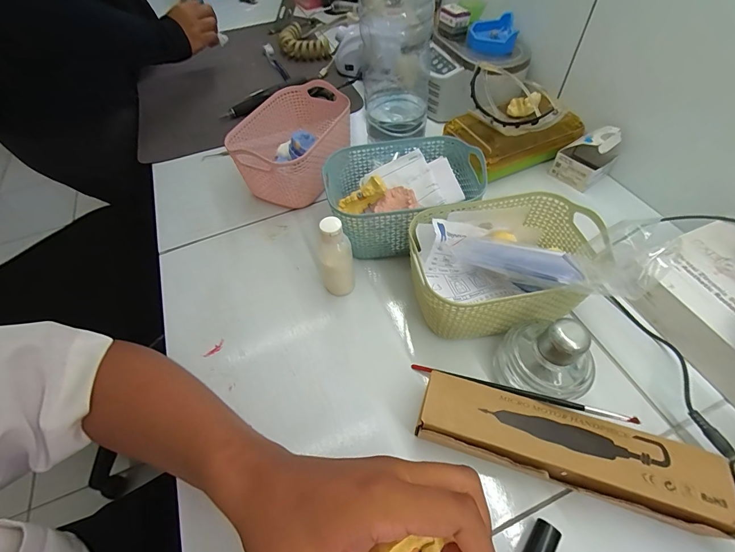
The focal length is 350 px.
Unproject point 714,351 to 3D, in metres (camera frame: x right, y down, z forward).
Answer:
(0.312, 0.068, 0.311)

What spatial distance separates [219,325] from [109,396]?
12.4 centimetres

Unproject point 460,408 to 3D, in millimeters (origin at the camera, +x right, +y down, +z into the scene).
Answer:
(74, 105, 274)

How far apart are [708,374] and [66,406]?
0.538m

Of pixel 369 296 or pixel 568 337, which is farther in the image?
pixel 369 296

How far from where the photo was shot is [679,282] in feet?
1.055

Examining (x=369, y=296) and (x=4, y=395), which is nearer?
(x=4, y=395)

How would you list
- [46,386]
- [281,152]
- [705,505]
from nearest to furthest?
1. [705,505]
2. [46,386]
3. [281,152]

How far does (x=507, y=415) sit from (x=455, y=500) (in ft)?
0.387

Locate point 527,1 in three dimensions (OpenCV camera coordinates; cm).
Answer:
(33.9, -57.9, 73.5)

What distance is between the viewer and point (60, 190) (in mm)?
2211

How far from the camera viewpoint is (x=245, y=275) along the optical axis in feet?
1.400

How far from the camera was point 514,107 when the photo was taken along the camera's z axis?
46.3 cm

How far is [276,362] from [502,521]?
236mm

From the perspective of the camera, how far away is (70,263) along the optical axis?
98.5 centimetres

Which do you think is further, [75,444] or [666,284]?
[666,284]

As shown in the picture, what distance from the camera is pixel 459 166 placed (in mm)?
432

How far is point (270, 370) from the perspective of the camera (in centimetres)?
34.9

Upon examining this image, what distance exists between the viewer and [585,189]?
46.2cm

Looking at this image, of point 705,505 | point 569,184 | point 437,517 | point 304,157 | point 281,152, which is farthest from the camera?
point 281,152

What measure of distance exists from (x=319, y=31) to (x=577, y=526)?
3.249 ft

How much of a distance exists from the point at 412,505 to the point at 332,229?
22.0 cm

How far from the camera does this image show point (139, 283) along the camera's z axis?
1.066m
